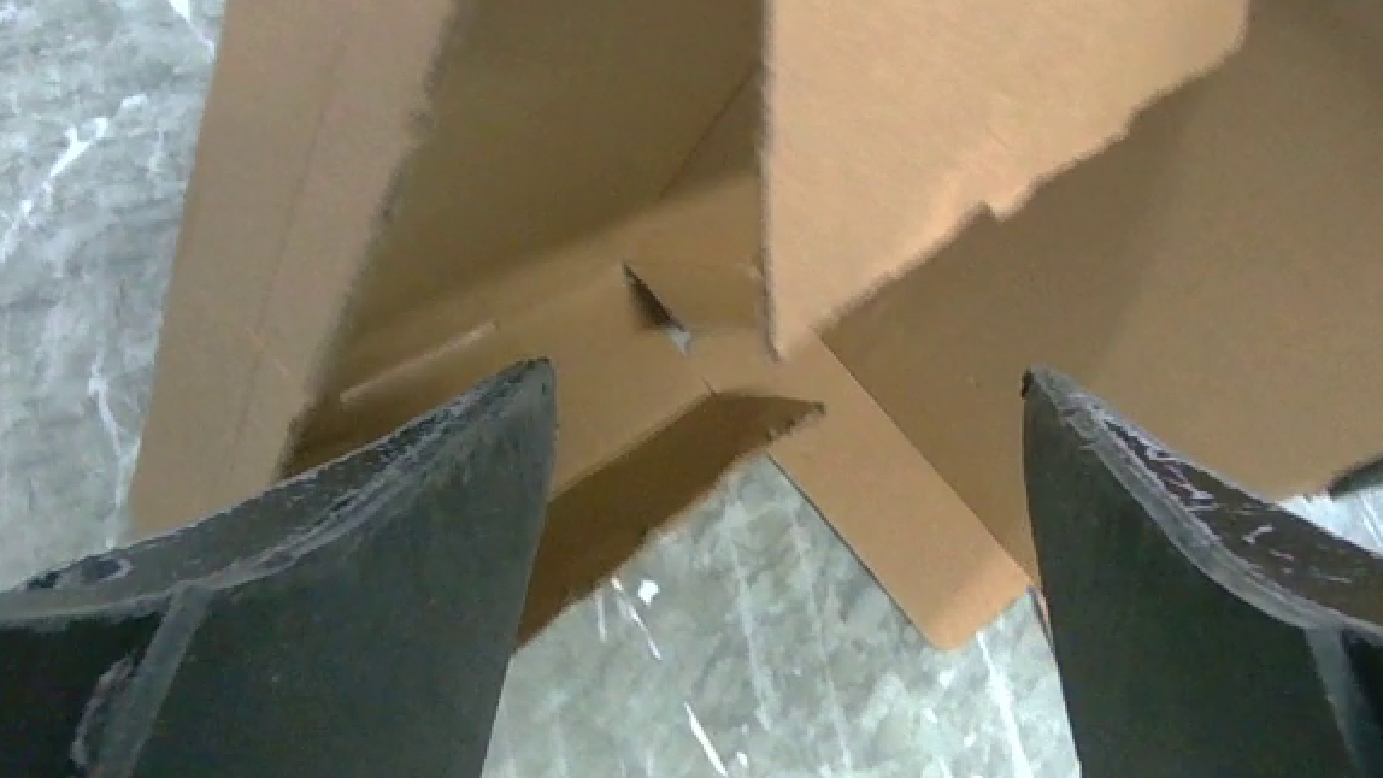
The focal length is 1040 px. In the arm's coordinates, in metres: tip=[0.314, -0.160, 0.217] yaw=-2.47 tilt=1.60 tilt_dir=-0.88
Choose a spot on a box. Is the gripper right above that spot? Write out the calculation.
Box: at (885, 22)
Going straight down, the gripper lands at: (786, 386)
Offset right in the picture ≈ -0.016 m (measured in the arm's xy plane; from this camera angle, the point appears right of the landing spot)
Offset up in the picture ≈ 0.017 m
Picture right, in the arm's axes = (cos(yaw), sin(yaw)) = (cos(-2.47), sin(-2.47)) = (-0.783, -0.622)
Picture up, in the arm's axes = (-sin(yaw), cos(yaw)) = (0.622, -0.783)
Move = offset right · picture right + offset up · picture up = -0.016 · (-0.783, -0.622) + 0.017 · (0.622, -0.783) = (0.023, -0.003) m
New position = tip + move = (0.314, -0.160) + (0.023, -0.003) = (0.337, -0.163) m
Distance to move = √(0.023² + (-0.003)²) = 0.023 m
Lined up (within 0.02 m)? 0.023 ≥ 0.02, so no
